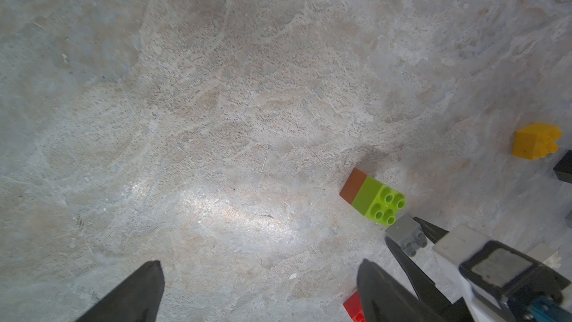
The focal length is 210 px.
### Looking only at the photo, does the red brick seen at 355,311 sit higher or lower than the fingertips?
lower

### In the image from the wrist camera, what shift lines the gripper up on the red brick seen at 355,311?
right by 11.6 centimetres; down by 19.4 centimetres

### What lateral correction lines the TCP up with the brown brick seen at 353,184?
right by 9.0 centimetres

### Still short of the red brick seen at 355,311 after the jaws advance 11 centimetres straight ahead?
no

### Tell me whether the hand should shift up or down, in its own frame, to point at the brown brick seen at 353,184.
down

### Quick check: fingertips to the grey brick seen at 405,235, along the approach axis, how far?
10.3 centimetres

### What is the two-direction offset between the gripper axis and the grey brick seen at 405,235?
right by 15.9 centimetres; down by 9.4 centimetres

